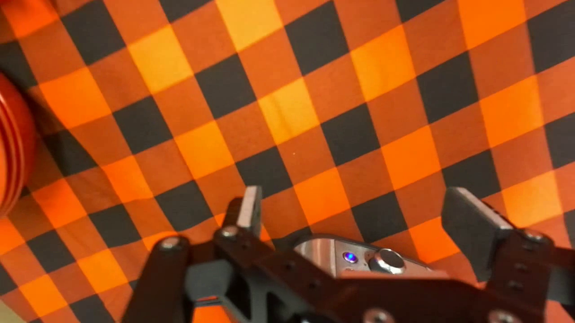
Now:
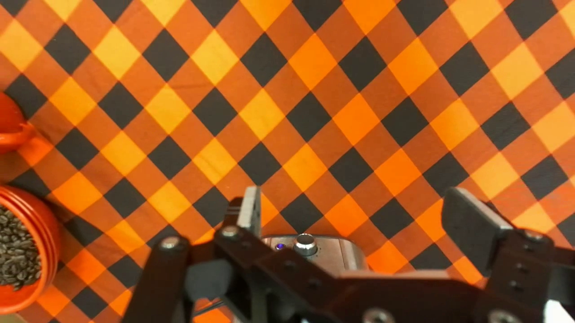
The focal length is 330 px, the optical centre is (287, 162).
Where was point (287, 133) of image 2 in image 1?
[408, 102]
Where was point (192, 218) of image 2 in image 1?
[229, 181]
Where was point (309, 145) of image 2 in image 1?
[430, 129]
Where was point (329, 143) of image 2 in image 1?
[460, 135]
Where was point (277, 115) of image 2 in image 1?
[403, 72]
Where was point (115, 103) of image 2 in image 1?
out of view
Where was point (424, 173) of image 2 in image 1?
[569, 213]
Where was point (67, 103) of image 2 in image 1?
out of view
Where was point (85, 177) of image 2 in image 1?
[93, 79]
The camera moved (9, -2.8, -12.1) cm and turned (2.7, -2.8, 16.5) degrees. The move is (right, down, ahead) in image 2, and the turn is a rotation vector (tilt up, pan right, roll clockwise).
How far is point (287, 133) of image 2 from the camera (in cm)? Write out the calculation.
Match in image 1: (408, 102)
Lens distortion: small
Corrected for the turn = (408, 102) rotated by (-2.7, 2.8, -16.5) degrees = (405, 82)
Disparity in x = 405 − 287 = 118 px
Pixels from centre = 405 − 287 = 118 px
Depth = (focal length × move right − pixels from centre × move ahead) ÷ disparity = (330 × 9 − 118 × (-12.1)) ÷ 118 = (2970 − (-1427.8)) ÷ 118 = 4397.8 ÷ 118 = 37.3 cm
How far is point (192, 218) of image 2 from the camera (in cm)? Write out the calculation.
Match in image 1: (229, 181)
Lens distortion: small
Corrected for the turn = (229, 181) rotated by (-2.7, 2.8, -16.5) degrees = (255, 210)
Disparity in x = 255 − 192 = 63 px
Pixels from centre = 255 − 287 = -32 px
Depth = (focal length × move right − pixels from centre × move ahead) ÷ disparity = (330 × 9 − (-32) × (-12.1)) ÷ 63 = (2970 − 387.2) ÷ 63 = 2582.8 ÷ 63 = 41.0 cm
